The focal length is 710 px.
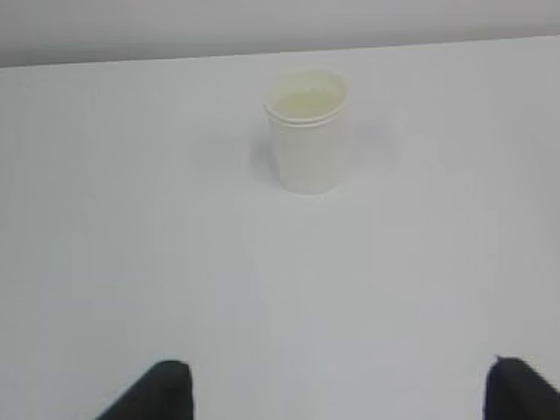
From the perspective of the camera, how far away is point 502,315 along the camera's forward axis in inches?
19.48

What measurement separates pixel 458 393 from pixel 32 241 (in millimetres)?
348

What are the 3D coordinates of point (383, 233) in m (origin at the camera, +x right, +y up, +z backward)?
(0.083, -0.018, -0.563)

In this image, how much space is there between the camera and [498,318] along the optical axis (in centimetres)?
49.3

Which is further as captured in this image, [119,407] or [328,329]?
[328,329]

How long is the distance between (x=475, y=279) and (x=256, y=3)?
401 millimetres

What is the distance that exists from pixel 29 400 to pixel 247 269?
17.3 cm

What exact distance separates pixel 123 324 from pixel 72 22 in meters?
0.40

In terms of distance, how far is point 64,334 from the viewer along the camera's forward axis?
0.51m

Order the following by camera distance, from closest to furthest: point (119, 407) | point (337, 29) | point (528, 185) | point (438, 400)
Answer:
1. point (119, 407)
2. point (438, 400)
3. point (528, 185)
4. point (337, 29)

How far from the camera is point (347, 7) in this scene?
0.77 meters

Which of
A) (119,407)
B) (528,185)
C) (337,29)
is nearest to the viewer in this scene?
(119,407)

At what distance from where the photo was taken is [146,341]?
0.50m

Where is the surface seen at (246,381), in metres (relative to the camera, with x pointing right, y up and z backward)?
(-0.022, -0.113, -0.469)

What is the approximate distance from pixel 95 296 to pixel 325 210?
0.19 m

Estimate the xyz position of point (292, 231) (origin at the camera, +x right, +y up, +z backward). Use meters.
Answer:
(0.010, -0.017, -0.570)

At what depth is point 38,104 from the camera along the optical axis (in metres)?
0.72

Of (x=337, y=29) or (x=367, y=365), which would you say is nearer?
(x=367, y=365)

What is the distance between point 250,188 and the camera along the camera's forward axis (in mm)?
612

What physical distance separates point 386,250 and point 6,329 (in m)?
0.28

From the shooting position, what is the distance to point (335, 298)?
20.32 inches

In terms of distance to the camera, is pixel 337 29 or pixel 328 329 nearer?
pixel 328 329

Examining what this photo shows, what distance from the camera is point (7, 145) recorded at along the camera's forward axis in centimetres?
67.3
